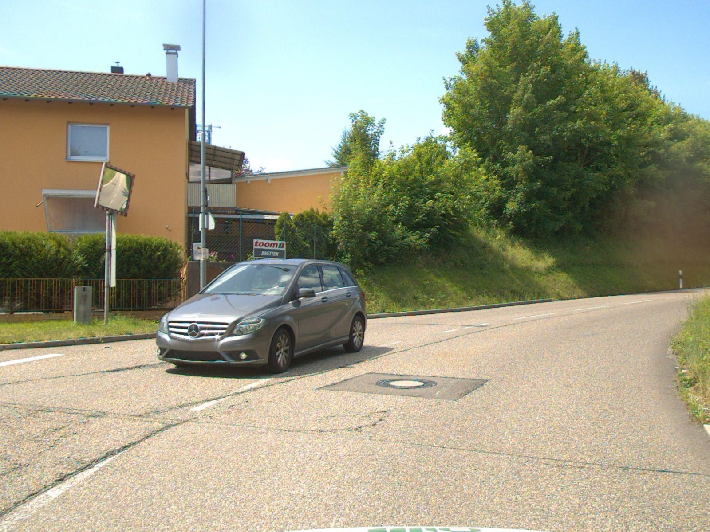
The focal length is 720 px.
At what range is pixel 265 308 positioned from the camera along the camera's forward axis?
10.2m

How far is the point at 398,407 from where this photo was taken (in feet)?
24.8

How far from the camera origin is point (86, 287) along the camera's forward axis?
17803 mm

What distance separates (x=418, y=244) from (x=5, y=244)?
559 inches

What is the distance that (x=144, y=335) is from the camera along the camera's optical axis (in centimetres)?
1423

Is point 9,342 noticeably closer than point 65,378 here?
No

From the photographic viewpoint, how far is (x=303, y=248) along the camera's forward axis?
22232mm

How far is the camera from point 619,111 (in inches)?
1554

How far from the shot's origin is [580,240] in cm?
4031

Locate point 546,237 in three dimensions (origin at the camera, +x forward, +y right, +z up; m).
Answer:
(38.57, 10.45, 1.48)

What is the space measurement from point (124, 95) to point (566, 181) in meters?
22.3

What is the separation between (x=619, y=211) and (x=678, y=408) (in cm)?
4107

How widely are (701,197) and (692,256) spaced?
672 centimetres

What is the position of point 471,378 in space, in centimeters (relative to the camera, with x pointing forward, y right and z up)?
(933, 152, -141)

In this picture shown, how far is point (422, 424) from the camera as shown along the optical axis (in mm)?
6672

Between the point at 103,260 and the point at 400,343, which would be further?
the point at 103,260

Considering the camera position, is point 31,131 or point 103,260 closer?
point 103,260

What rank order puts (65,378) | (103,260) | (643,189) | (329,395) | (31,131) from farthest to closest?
(643,189) → (31,131) → (103,260) → (65,378) → (329,395)

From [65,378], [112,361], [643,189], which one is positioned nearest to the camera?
[65,378]

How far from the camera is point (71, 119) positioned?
24.6 m

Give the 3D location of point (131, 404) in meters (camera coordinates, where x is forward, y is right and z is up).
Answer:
(7.32, -2.25, -1.32)

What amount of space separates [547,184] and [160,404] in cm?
3336

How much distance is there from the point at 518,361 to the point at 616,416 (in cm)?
395
